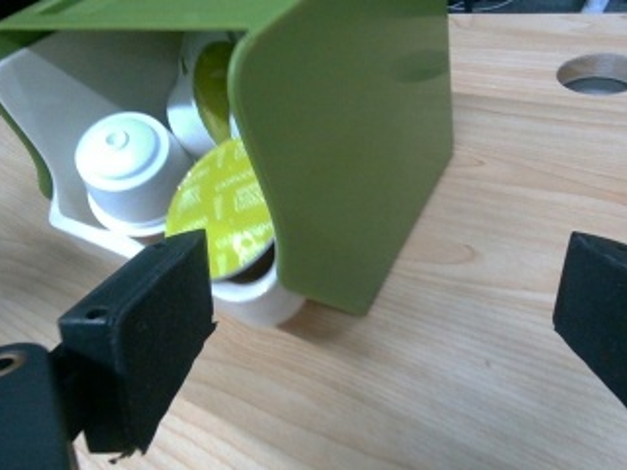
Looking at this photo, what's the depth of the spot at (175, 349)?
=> 7.6 cm
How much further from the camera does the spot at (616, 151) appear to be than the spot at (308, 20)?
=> 10.1 cm
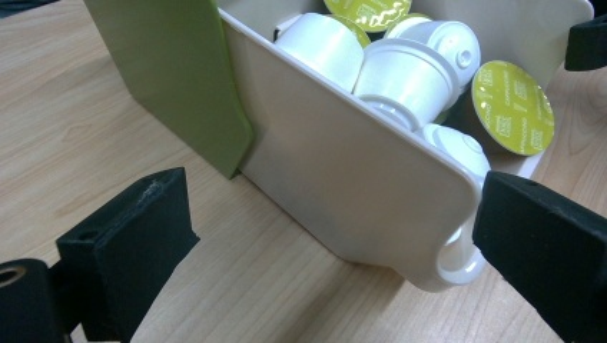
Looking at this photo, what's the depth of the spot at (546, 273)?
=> 6.4 cm
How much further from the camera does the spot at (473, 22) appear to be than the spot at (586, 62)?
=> 2.5 cm
